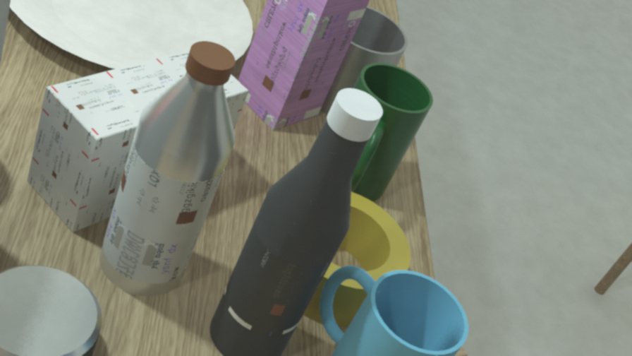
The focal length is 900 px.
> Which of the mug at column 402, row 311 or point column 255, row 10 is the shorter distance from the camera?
The mug at column 402, row 311.
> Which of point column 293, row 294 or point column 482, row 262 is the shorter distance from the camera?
Point column 293, row 294.
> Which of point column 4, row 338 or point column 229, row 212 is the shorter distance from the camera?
Point column 4, row 338.
